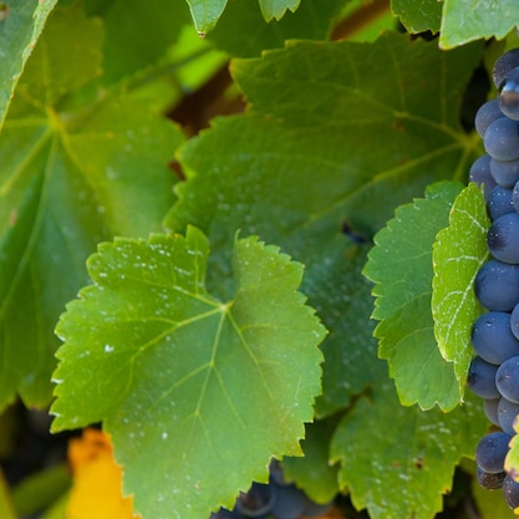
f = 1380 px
**Question:** point (194,174) further than 370 mm from cam
**Answer:** Yes.

**Question:** How far is point (133,308) from point (220,181)?
**Answer:** 65 mm.

**Question:** what is distance of the large grape leaf at (331,171) to the camera
**Answer:** 495 mm.

**Question:** How far from the camera would you say point (220,181) is?
**Answer:** 483 mm.

**Question:** Point (269,202) — depth?
**Answer:** 489 mm.

**Question:** Checking: how far is point (133,308) from my camera right now?
**Answer:** 439 mm.

**Question:** how far apart the large grape leaf at (331,171) and point (194,174)
**Answer:** 49 mm.

